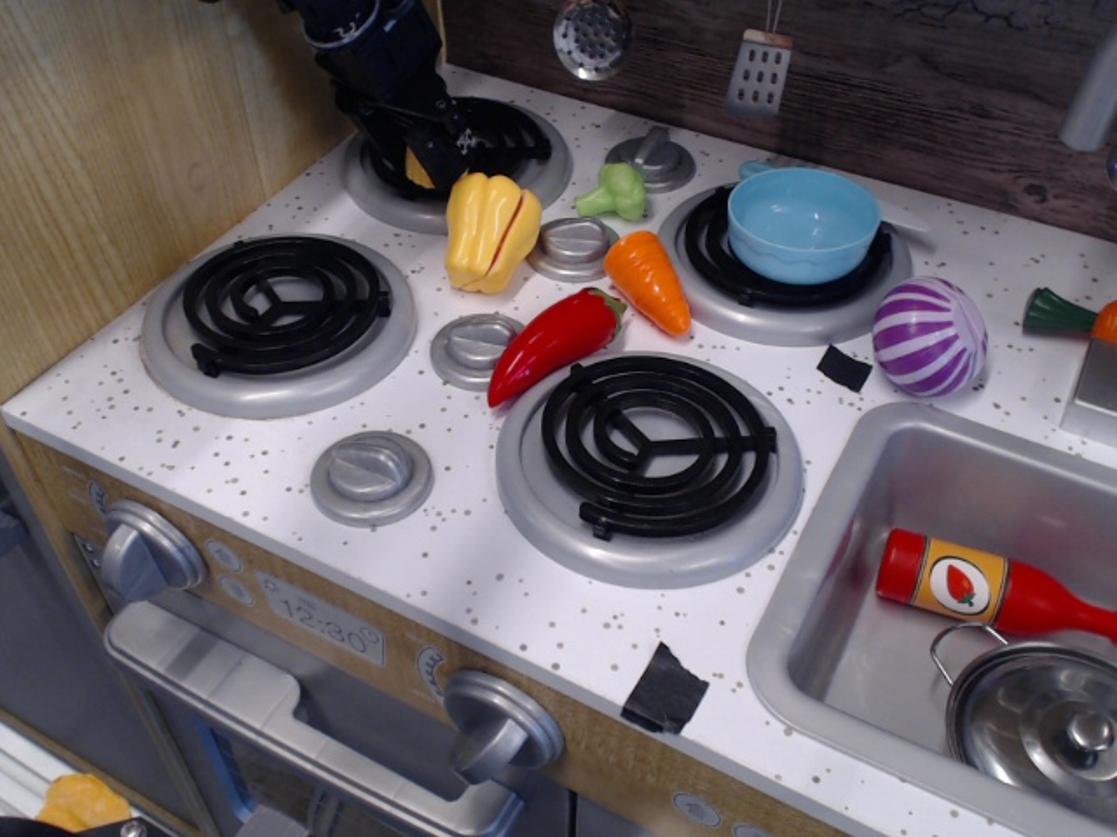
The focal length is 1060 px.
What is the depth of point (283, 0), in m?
0.485
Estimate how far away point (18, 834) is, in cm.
25.3
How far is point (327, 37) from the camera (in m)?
0.497
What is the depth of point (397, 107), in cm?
52.9
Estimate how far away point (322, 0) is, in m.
0.481
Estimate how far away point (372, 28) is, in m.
0.495
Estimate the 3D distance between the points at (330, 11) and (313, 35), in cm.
1.9
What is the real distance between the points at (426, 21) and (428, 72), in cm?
2.4
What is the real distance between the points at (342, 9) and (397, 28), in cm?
3.3
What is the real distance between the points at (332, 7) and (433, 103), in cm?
6.5
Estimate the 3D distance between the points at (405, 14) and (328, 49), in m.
0.043
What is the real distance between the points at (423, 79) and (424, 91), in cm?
0.9
